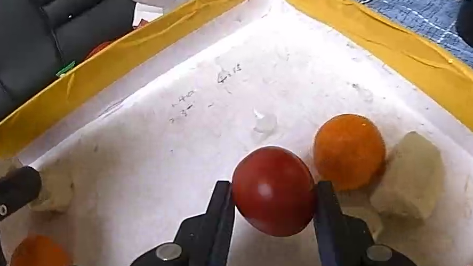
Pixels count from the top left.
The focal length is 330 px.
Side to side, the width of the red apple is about 1.2 inches.
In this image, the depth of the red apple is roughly 3.9 inches.
